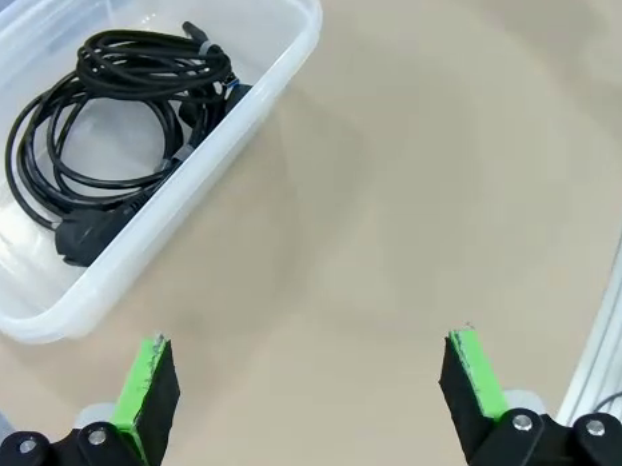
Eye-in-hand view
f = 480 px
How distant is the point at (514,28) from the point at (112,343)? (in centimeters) 61.4 cm
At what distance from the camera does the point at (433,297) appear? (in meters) 0.404 m
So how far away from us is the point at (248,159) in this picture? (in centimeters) 41.8 cm
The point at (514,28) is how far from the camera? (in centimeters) 58.4 cm
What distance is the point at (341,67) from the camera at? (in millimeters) 484 mm
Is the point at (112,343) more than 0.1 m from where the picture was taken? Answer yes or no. yes
